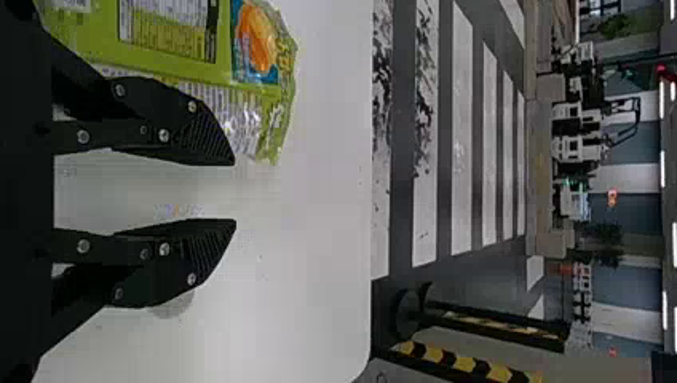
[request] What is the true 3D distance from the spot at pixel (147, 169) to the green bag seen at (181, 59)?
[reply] 10.1 centimetres.
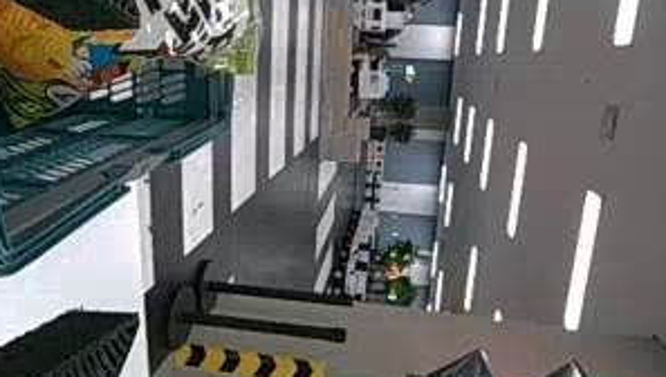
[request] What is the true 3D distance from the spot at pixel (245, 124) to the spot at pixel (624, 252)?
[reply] 278.8 centimetres.
